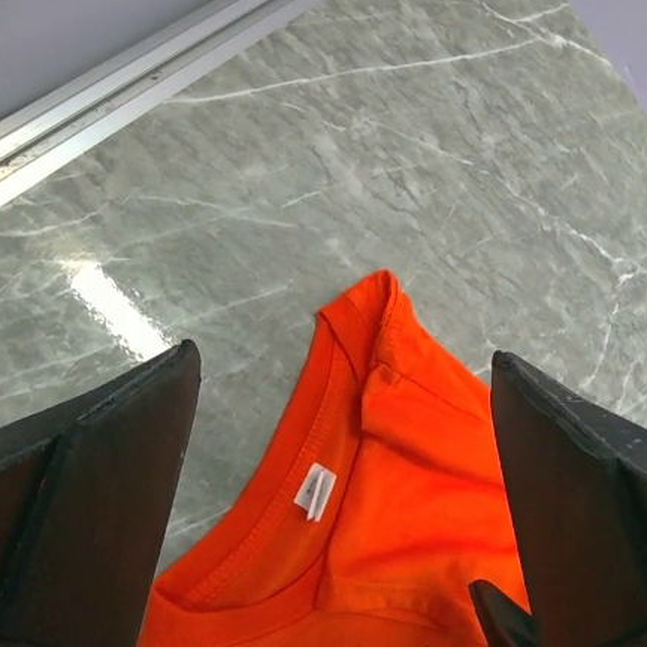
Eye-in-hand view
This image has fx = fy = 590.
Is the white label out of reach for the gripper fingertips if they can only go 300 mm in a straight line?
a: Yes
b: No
b
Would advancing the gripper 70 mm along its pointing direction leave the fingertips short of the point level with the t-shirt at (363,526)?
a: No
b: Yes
a
